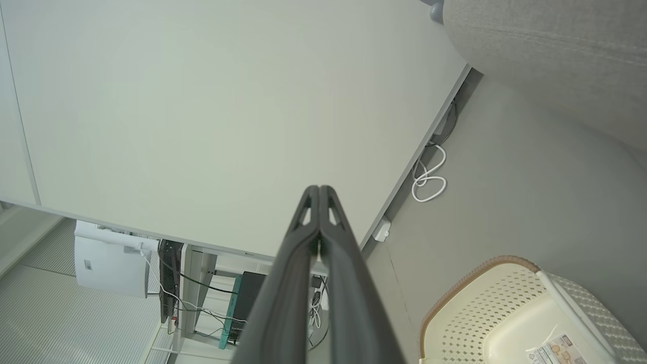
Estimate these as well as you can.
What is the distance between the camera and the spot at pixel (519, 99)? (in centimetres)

56.5 centimetres.

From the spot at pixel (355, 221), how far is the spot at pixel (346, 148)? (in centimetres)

30.4 centimetres.

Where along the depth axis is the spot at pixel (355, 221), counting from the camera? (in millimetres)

930 millimetres.

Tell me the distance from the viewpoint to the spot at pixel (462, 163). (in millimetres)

691 millimetres.

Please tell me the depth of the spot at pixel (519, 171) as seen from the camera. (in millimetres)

525 millimetres.

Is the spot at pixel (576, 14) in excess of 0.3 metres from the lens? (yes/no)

No.

